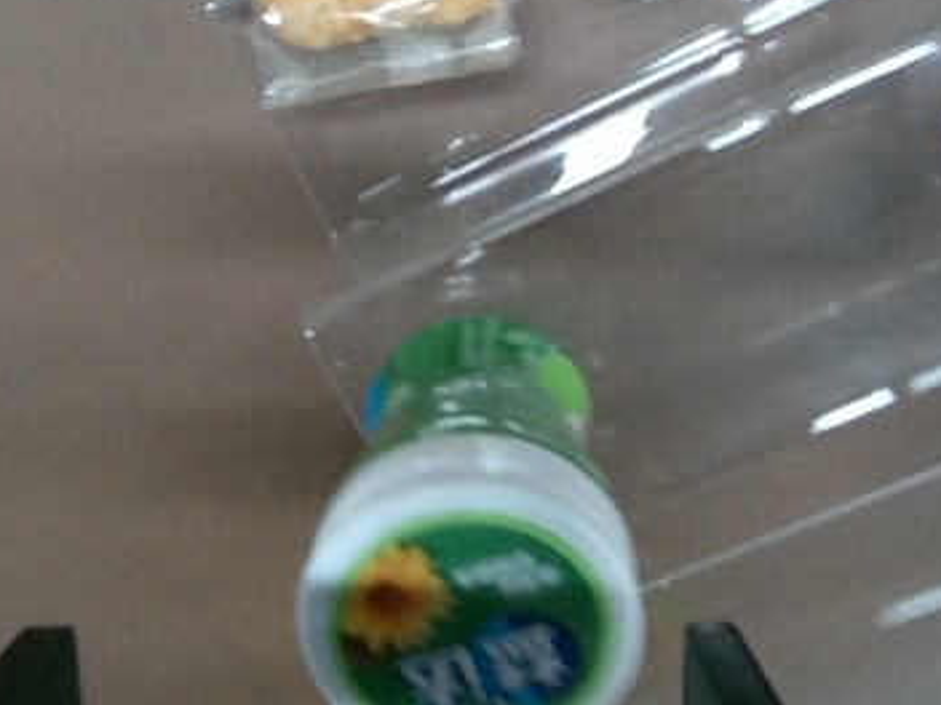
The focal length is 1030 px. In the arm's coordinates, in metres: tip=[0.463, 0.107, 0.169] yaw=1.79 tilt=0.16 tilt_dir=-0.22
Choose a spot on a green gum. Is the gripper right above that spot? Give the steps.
Green gum: pixel (469, 580)
Where the gripper would land: (396, 607)
Offset right in the image ≈ 0.012 m
Offset up in the image ≈ 0.006 m
Image right, in the arm's axes = (cos(yaw), sin(yaw)) = (cos(1.79), sin(1.79)) = (-0.217, 0.976)
Image up, in the arm's axes = (-sin(yaw), cos(yaw)) = (-0.976, -0.217)
Move = offset right × image right + offset up × image up = 0.012 × (-0.217, 0.976) + 0.006 × (-0.976, -0.217) = (-0.008, 0.010) m
New position = tip + move = (0.463, 0.107) + (-0.008, 0.010) = (0.455, 0.117) m
Length of the move = √((-0.008)² + 0.010²) = 0.013 m
Lined up (within 0.02 m)? 0.013 < 0.02, so yes
